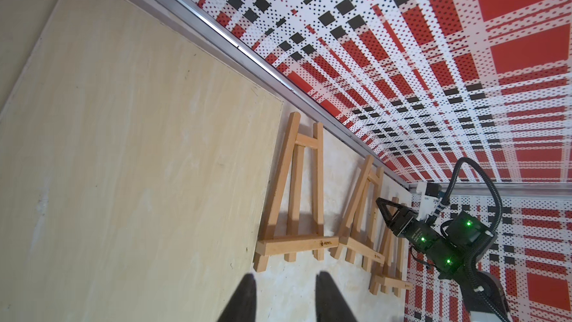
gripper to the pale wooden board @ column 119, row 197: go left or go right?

left

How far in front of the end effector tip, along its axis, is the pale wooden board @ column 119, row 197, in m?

about 0.146 meters

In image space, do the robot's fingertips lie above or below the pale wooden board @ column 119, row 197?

below

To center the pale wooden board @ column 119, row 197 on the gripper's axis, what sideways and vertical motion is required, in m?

0.192 meters to the left; 0.060 meters down

